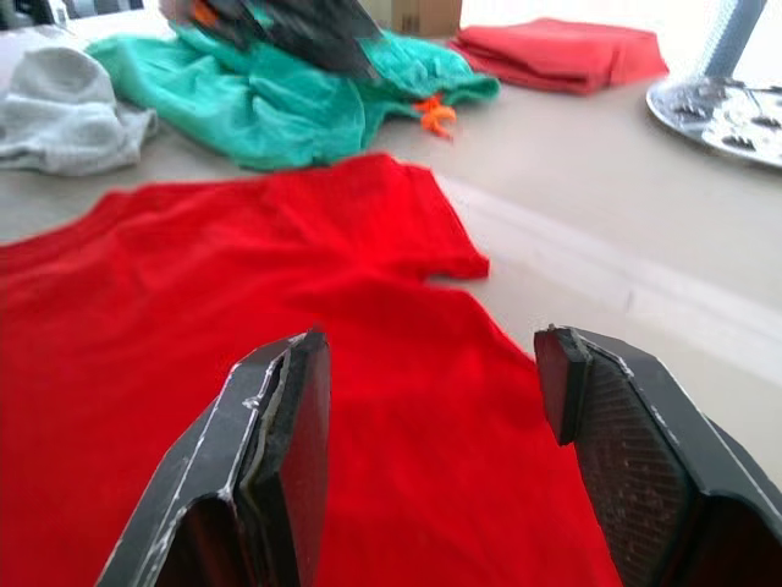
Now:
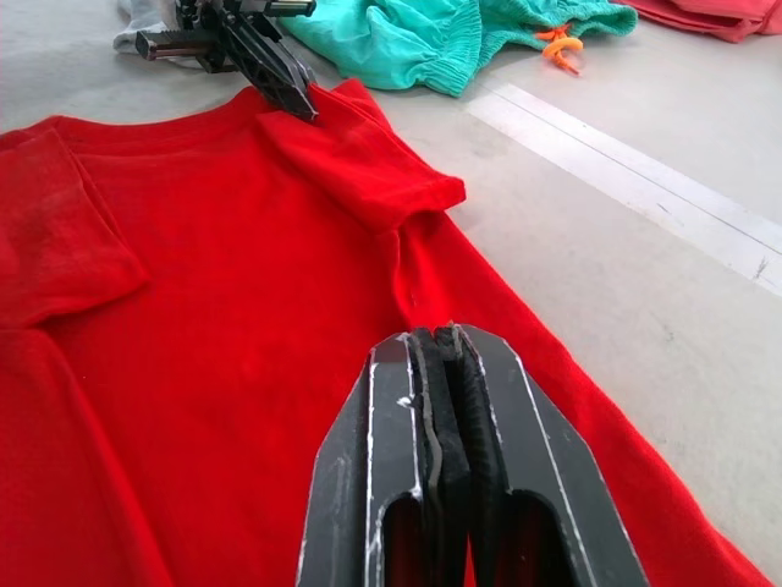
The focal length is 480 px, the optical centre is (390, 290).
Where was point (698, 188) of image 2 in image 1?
[568, 232]
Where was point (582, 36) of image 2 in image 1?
[454, 104]
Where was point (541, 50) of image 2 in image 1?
[419, 120]
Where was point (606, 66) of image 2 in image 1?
[480, 129]
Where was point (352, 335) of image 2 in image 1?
hidden
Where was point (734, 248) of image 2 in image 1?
[604, 284]
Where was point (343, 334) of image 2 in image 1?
hidden
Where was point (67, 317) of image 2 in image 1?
out of view
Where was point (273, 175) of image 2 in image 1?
[169, 274]
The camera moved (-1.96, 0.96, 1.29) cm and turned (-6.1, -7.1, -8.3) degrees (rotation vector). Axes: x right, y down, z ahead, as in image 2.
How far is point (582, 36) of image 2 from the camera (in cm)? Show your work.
Match in image 1: (454, 104)
Lens distortion: small
Without the rotation = (454, 104) rotated by (6.1, 7.1, 8.3) degrees = (553, 53)
Parallax in x = 553 - 582 = -29 px
Pixels from centre = 553 - 390 = 163 px
Depth = (focal length * move right - pixels from centre * move ahead) / parallax = (480 * (-1.96) - 163 * 1.29) / (-29) = (-940.8 - 210.27) / (-29) = -1151.07 / (-29) = 39.7 cm
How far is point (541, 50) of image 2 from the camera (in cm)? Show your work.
Match in image 1: (419, 120)
Lens distortion: small
Without the rotation = (419, 120) rotated by (6.1, 7.1, 8.3) degrees = (512, 67)
Parallax in x = 512 - 541 = -29 px
Pixels from centre = 512 - 390 = 122 px
Depth = (focal length * move right - pixels from centre * move ahead) / parallax = (480 * (-1.96) - 122 * 1.29) / (-29) = (-940.8 - 157.38) / (-29) = -1098.18 / (-29) = 37.9 cm
